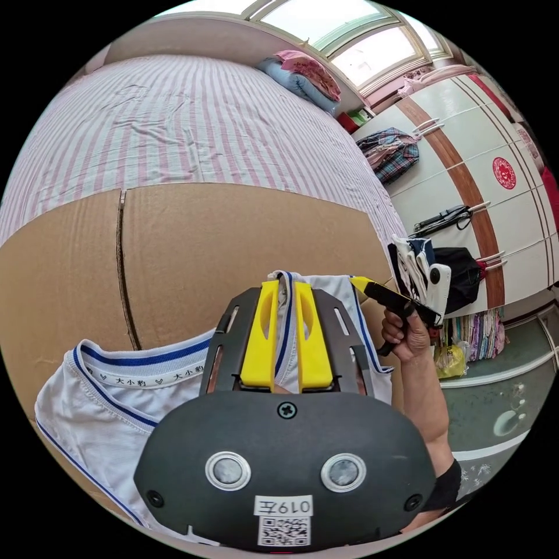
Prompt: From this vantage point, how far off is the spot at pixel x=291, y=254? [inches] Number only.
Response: 8.8

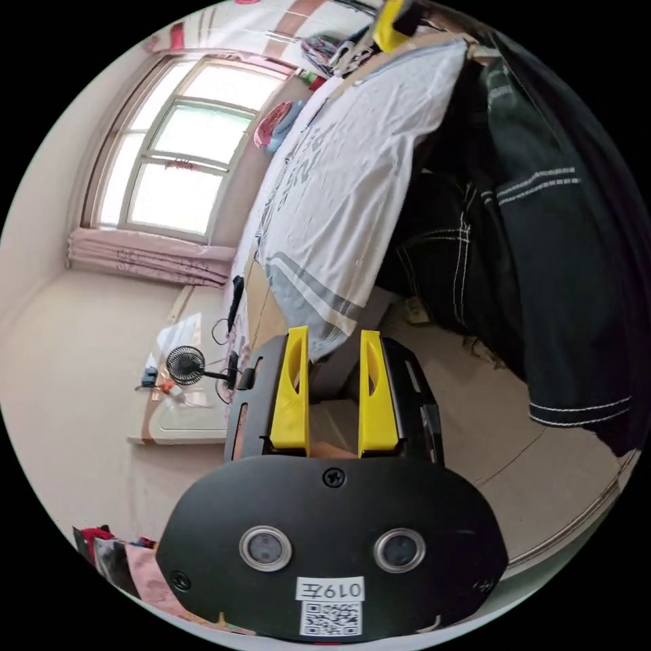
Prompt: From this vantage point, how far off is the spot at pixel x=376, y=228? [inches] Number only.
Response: 5.7

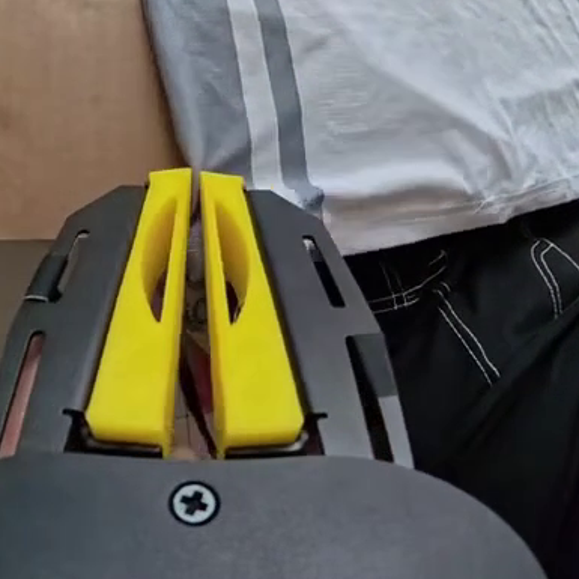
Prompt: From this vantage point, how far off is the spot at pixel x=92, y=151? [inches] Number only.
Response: 6.1

